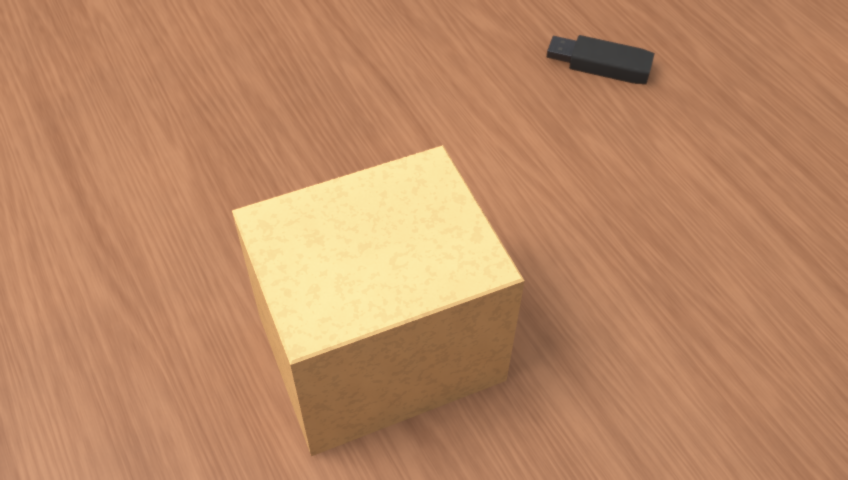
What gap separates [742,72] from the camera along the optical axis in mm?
420

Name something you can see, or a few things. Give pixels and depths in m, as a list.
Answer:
- box [380,295]: 0.261 m

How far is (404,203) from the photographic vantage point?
0.928 ft

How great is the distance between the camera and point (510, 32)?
0.436 m

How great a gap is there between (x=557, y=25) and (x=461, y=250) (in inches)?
8.21

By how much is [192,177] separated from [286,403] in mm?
118

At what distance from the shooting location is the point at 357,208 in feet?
0.924

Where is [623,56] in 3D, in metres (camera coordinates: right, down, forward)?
(0.094, -0.087, 0.412)

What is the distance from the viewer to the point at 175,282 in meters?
0.343

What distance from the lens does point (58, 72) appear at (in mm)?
415

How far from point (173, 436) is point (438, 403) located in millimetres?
93

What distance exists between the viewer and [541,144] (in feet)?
1.279

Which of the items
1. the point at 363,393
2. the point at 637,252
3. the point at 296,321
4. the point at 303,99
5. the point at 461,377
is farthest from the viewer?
the point at 303,99

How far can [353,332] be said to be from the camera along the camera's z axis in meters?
0.254

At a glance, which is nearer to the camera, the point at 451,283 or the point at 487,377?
the point at 451,283

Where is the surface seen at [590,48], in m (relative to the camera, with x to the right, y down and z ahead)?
(0.079, -0.091, 0.415)

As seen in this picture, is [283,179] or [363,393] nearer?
[363,393]
